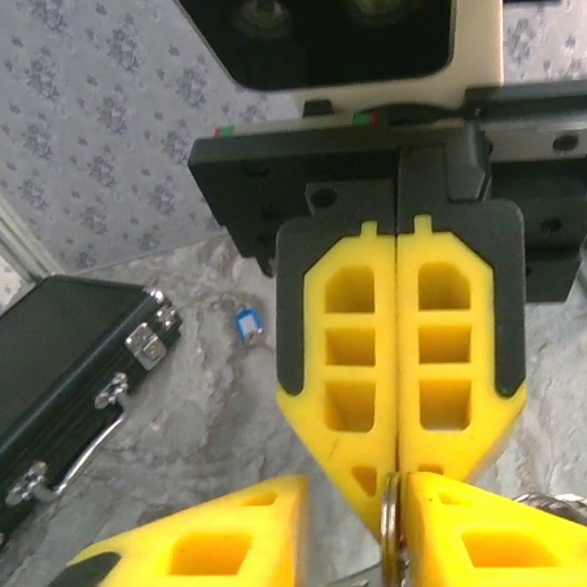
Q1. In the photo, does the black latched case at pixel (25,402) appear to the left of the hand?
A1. yes

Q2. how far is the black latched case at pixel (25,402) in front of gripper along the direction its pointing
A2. 26.9 centimeters

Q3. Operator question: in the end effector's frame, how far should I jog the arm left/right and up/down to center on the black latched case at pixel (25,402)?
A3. 26.9 centimeters left / 17.3 centimeters down

